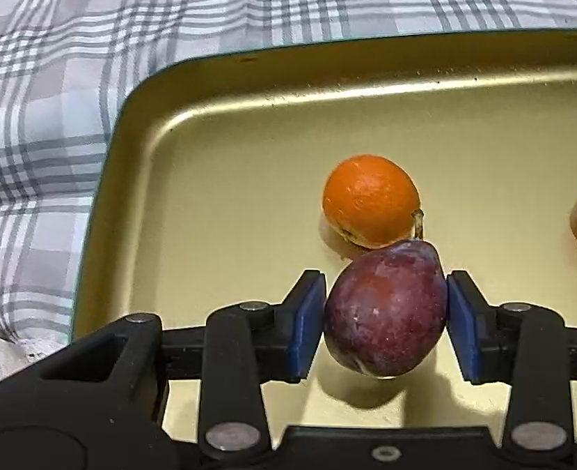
[INFO] the point at x=559, y=270 z-depth (millimeters): 207
[INFO] the point at x=536, y=159 depth (millimeters): 235
[INFO] which nearer the point at x=345, y=362 vs the point at x=195, y=141: point at x=345, y=362
[INFO] lens-to-point at x=8, y=19 distance (millimeters): 315
